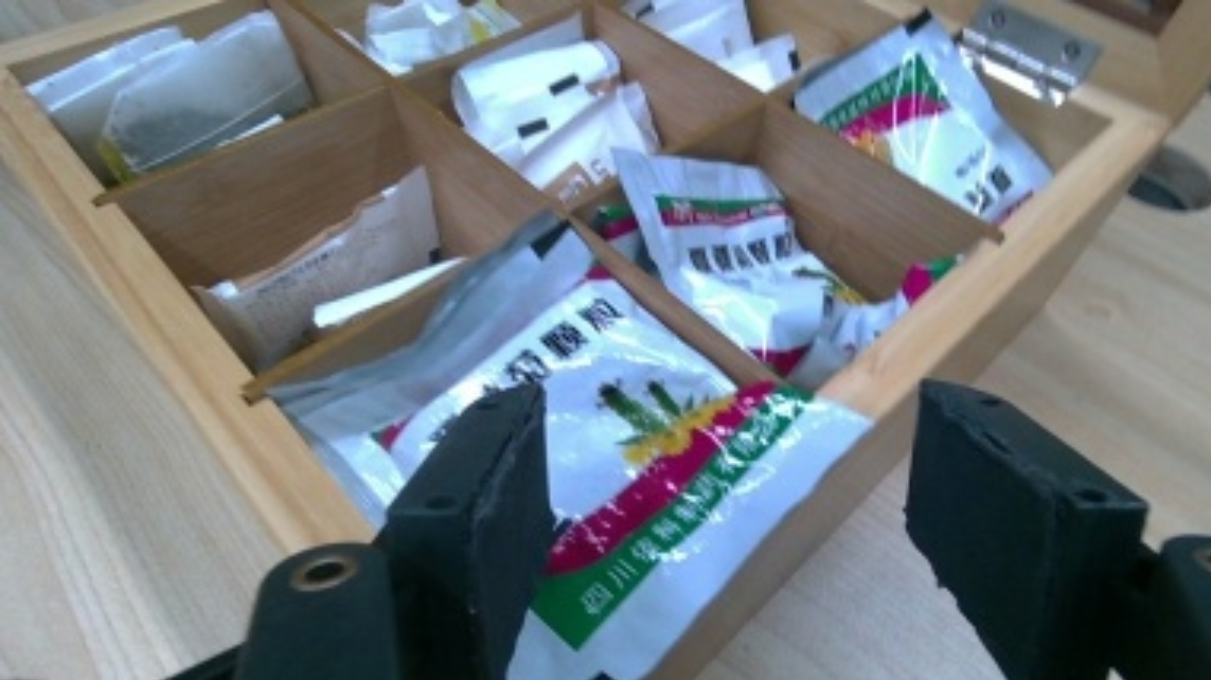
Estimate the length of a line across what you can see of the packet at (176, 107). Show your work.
Real span ≈ 5.7 cm
Edge pixels: (98, 143), (292, 54)
Span in the image = √((292 - 98)² + (143 - 54)²) = 213 px
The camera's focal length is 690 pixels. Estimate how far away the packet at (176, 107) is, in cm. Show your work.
Distance = focal length · real span / span in the image = 690 · 5.7 / 213 = 18.5 cm
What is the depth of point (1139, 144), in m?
0.181
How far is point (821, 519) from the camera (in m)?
0.165
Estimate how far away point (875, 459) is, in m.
0.167
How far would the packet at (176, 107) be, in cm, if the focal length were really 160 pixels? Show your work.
Distance = focal length · real span / span in the image = 160 · 5.7 / 213 = 4.3 cm
